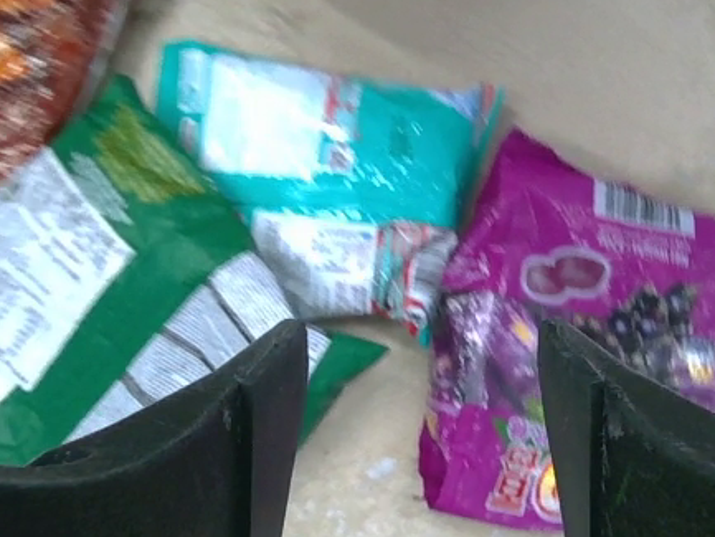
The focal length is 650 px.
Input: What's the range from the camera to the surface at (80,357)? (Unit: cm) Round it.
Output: 30
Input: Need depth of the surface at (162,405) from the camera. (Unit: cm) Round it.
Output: 10
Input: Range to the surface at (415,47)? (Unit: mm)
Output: 344
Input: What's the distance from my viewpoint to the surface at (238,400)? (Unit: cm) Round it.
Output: 10
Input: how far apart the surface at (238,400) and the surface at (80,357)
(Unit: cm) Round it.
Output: 23
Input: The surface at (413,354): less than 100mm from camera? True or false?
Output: False
